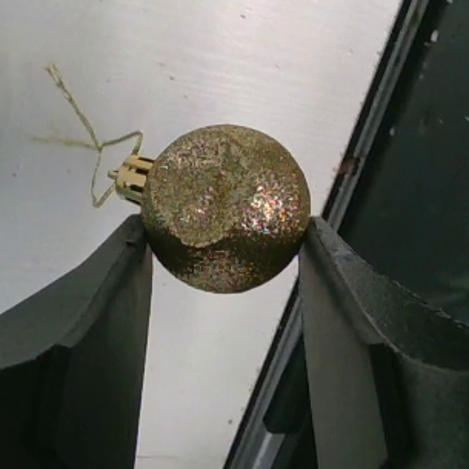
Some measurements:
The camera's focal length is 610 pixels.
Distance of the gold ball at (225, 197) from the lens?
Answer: 13.0 cm
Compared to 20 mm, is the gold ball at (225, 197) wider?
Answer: yes
